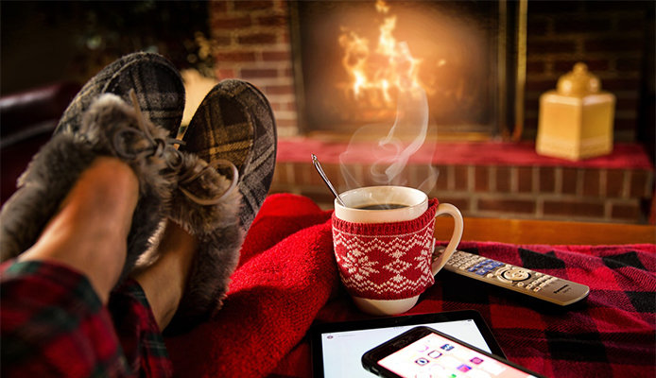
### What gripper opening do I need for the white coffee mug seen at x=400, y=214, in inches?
4.6

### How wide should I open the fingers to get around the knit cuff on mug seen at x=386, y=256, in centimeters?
8.3

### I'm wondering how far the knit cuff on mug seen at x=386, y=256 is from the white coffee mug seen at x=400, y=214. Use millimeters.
39

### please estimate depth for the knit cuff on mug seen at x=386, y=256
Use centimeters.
64.9

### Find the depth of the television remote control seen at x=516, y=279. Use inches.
27.8

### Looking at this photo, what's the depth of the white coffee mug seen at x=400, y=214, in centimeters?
64.3

